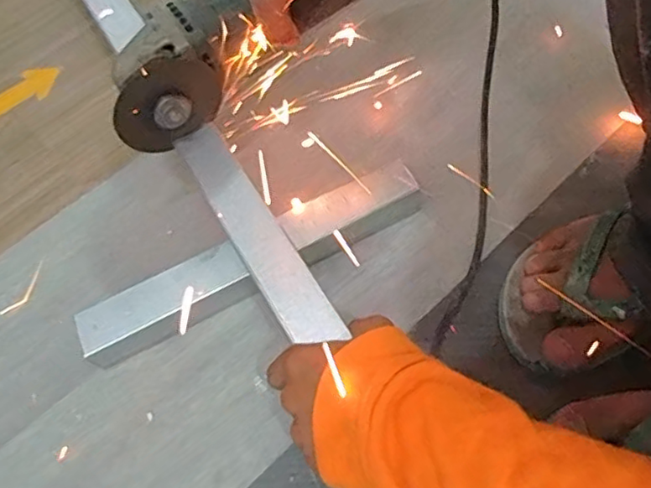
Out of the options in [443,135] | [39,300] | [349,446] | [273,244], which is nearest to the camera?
[349,446]

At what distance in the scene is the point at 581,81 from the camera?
591 mm

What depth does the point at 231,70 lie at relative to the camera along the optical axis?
475 millimetres

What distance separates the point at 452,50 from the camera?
621 mm

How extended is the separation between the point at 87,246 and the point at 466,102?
387mm

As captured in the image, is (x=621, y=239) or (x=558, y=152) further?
(x=558, y=152)

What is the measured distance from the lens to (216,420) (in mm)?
457

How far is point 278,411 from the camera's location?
459mm

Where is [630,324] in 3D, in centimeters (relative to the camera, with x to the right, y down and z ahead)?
(22.3, 5.9, 42.7)

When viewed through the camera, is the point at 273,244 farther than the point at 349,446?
Yes

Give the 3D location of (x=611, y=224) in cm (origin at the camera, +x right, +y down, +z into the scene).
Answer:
(22.7, -1.6, 46.3)

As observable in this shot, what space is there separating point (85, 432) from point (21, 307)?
127 millimetres

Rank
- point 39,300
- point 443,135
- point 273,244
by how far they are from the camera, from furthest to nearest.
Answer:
point 443,135 > point 39,300 > point 273,244

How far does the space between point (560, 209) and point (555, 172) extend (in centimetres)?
4.2

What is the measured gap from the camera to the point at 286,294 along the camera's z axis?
16.36 inches

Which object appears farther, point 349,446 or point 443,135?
point 443,135

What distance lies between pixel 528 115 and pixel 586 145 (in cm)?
6.2

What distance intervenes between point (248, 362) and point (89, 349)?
0.120m

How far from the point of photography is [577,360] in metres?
0.431

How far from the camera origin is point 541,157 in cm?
55.4

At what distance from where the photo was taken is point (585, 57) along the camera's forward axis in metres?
0.603

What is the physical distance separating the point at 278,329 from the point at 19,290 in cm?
22.9

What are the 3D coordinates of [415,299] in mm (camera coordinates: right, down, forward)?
(76, 47, 495)
